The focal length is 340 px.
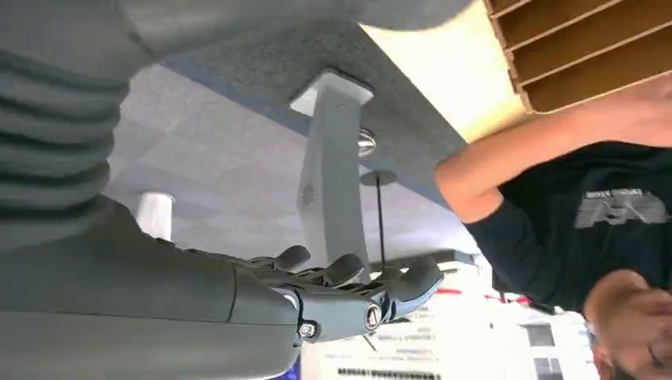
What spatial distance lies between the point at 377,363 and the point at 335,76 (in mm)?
4861

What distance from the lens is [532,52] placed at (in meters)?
0.242

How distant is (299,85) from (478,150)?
3.801 ft

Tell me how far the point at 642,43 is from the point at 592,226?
2.157 feet

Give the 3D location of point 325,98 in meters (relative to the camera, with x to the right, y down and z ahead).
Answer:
(-0.050, -0.419, 1.527)

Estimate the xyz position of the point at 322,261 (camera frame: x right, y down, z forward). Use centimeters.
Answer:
(-5.1, 26.0, 128.6)

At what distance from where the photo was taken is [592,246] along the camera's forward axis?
2.391 feet

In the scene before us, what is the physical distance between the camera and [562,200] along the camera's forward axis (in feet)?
2.446

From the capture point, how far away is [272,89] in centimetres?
157.8

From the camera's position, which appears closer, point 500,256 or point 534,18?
point 534,18

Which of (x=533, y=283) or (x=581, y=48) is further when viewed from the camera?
(x=533, y=283)

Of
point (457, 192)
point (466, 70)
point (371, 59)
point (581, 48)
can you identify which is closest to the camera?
point (581, 48)

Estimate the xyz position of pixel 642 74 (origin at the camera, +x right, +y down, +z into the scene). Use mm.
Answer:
(197, -76, 218)

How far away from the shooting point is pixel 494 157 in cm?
53.9

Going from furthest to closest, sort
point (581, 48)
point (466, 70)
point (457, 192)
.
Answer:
point (457, 192)
point (466, 70)
point (581, 48)

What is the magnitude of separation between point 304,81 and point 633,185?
122.4 cm

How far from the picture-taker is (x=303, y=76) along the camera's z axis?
1501 mm

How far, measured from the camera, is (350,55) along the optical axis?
139.3 centimetres

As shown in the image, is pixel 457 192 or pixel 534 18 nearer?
pixel 534 18

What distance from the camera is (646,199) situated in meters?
0.725

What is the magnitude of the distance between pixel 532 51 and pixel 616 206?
68.7 cm

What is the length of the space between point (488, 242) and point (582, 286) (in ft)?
0.726

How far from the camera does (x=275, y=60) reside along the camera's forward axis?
1.409 meters
